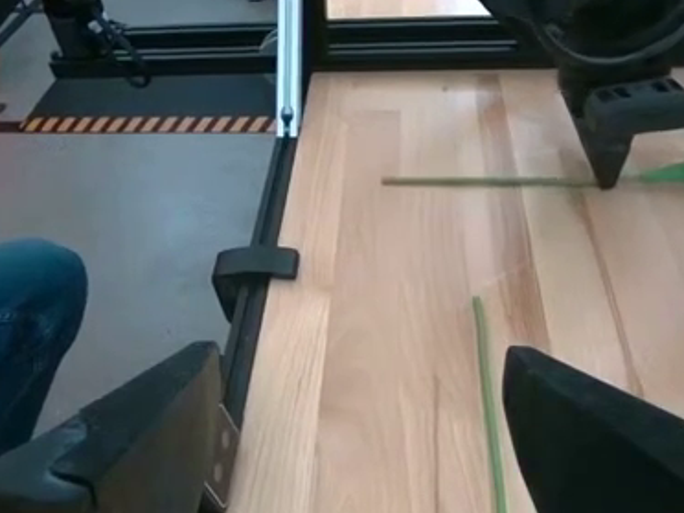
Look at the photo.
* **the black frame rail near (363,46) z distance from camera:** 0.597 metres
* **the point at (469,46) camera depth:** 0.585 metres
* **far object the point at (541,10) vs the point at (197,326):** The point at (197,326)
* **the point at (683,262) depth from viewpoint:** 0.414 metres
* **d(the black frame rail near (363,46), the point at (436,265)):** 0.282 metres
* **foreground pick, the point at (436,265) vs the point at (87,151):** The point at (436,265)
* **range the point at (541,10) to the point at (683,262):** 0.200 metres
